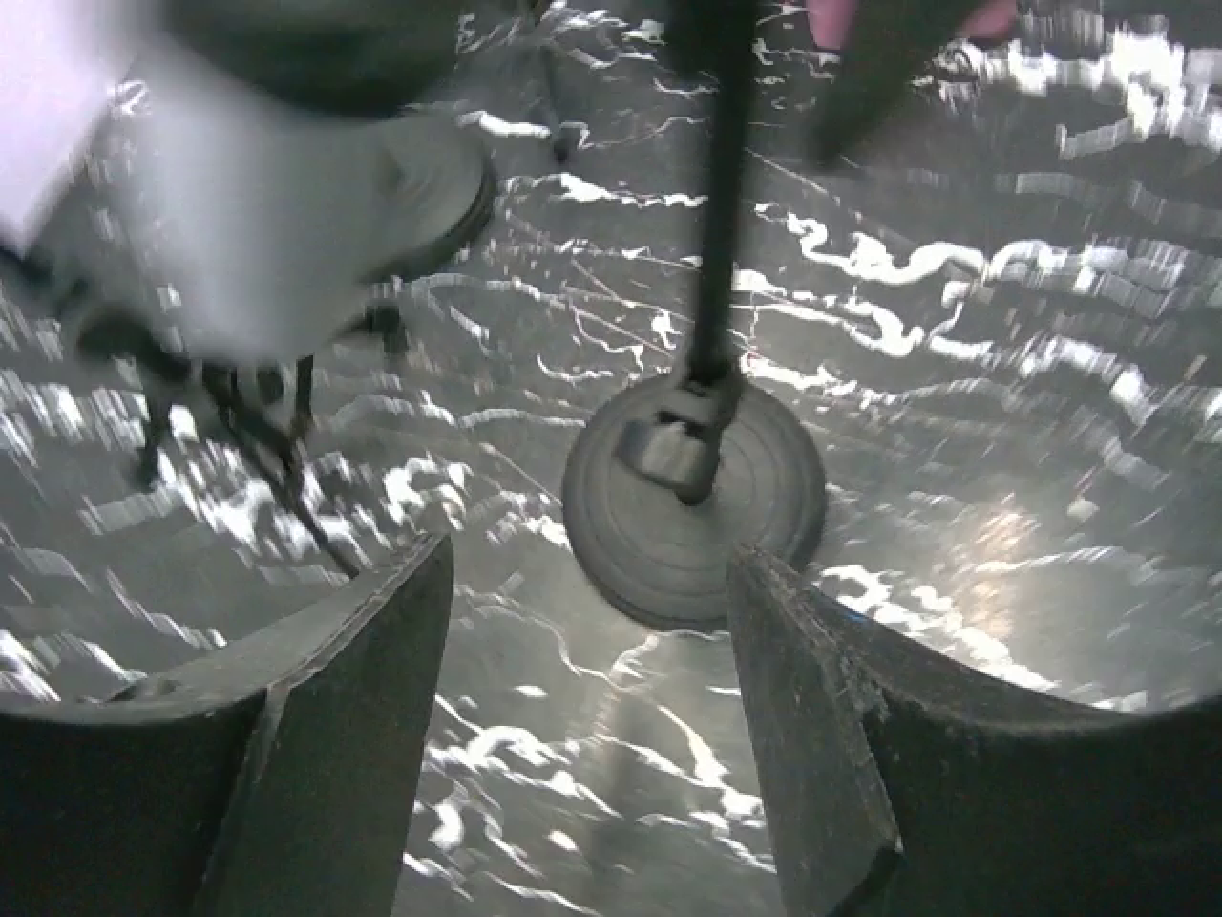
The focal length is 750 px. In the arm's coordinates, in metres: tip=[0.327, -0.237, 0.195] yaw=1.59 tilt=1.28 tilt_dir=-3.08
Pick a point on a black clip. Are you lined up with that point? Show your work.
Black clip: at (673, 447)
Spot straight below the gripper: (655, 673)
Error right in the image ≈ 0.017 m
Error up in the image ≈ 0.037 m
Image right, in the arm's axes = (cos(yaw), sin(yaw)) = (cos(1.59), sin(1.59)) = (-0.019, 1.000)
Image up, in the arm's axes = (-sin(yaw), cos(yaw)) = (-1.000, -0.019)
Move = error right * image right + error up * image up = 0.017 * (-0.019, 1.000) + 0.037 * (-1.000, -0.019) = (-0.037, 0.016) m
Target = tip + move = (0.327, -0.237) + (-0.037, 0.016) = (0.290, -0.221) m
Length of the move = sqrt((-0.037)^2 + 0.016^2) = 0.040 m
Lined up (within 0.02 m)? 0.040 >= 0.02, so no
